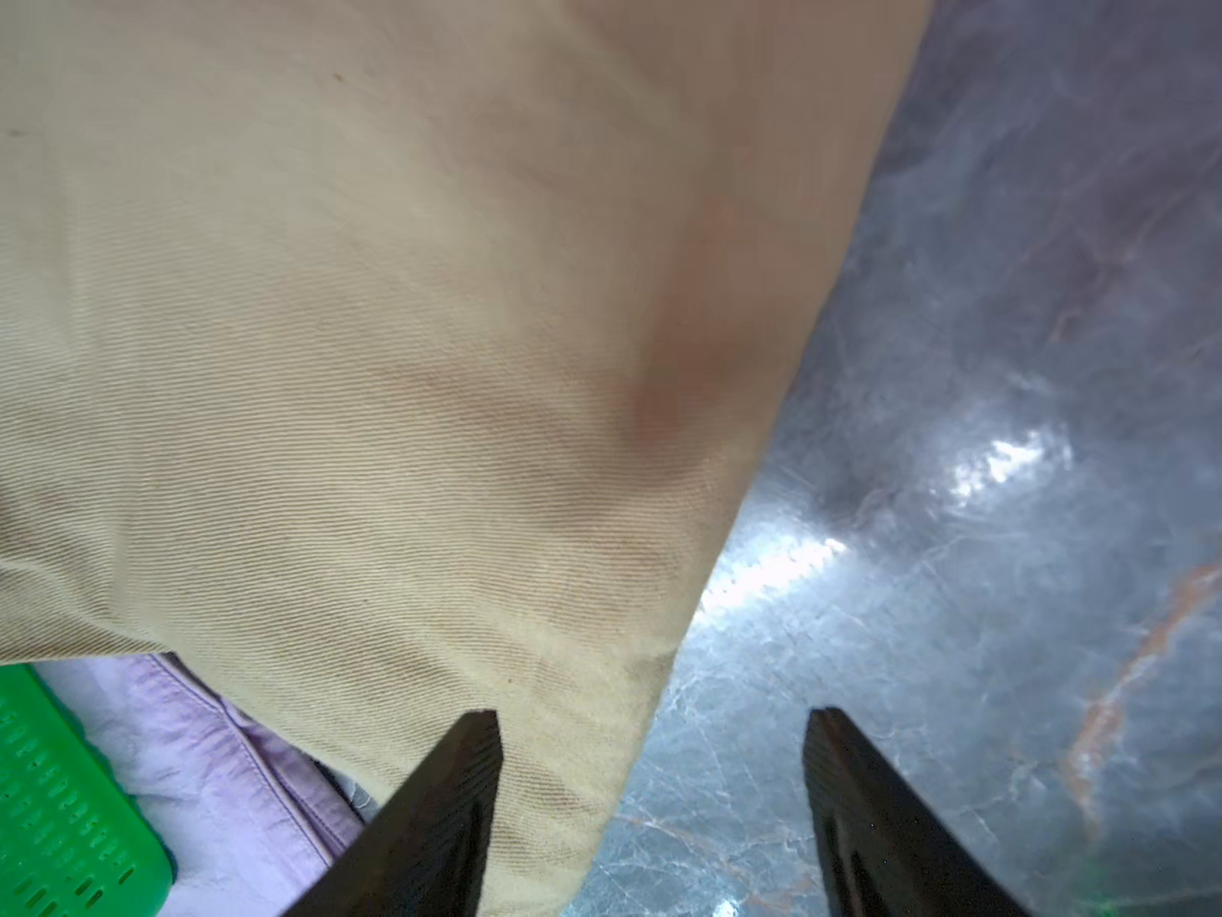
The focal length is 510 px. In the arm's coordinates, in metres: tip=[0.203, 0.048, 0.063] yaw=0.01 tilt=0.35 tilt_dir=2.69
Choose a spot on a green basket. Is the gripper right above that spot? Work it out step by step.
Green basket: pixel (35, 838)
Going straight down, the gripper lands at: (702, 602)
Offset right in the image ≈ -0.279 m
Offset up in the image ≈ -0.141 m
Image right, in the arm's axes = (cos(yaw), sin(yaw)) = (cos(0.01), sin(0.01)) = (1.000, 0.010)
Image up, in the arm's axes = (-sin(yaw), cos(yaw)) = (-0.010, 1.000)
Move = offset right * image right + offset up * image up = -0.279 * (1.000, 0.010) + (-0.141) * (-0.010, 1.000) = (-0.278, -0.144) m
Goal = tip + move = (0.203, 0.048) + (-0.278, -0.144) = (-0.075, -0.096) m
Distance to move = sqrt((-0.278)^2 + (-0.144)^2) = 0.313 m
Lined up (within 0.02 m)? 0.313 >= 0.02, so no
